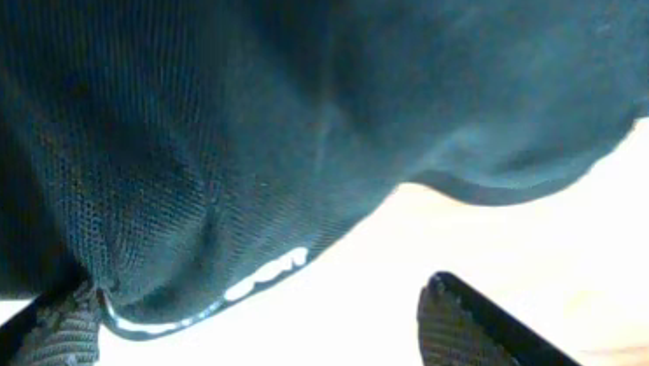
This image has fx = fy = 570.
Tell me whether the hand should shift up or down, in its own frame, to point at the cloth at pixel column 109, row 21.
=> Up.
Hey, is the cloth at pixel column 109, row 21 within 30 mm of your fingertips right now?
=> No.
